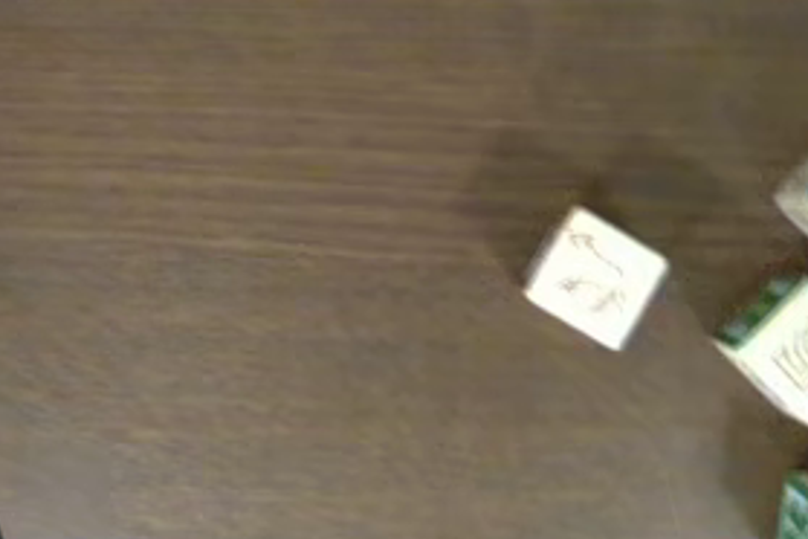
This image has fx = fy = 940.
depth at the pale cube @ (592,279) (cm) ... 27
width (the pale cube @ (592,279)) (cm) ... 3
